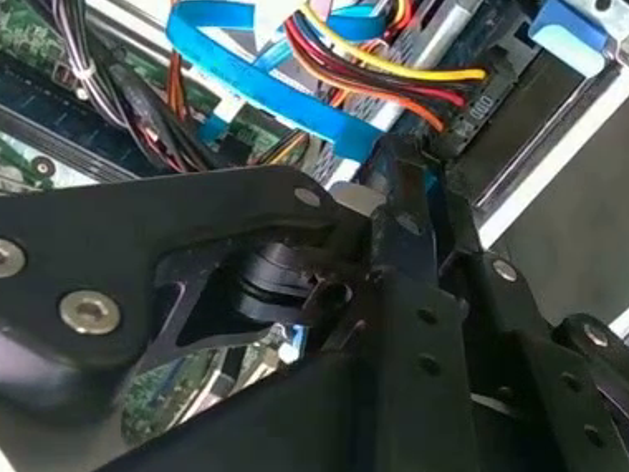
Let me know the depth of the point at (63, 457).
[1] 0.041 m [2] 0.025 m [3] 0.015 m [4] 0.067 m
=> 4
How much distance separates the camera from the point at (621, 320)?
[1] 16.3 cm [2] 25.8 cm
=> 1
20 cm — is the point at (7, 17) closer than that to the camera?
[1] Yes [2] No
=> 2
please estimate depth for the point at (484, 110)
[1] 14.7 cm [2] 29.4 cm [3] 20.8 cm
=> 1
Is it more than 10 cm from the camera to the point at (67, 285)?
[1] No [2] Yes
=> 1
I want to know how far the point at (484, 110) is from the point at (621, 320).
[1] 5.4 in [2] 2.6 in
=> 2
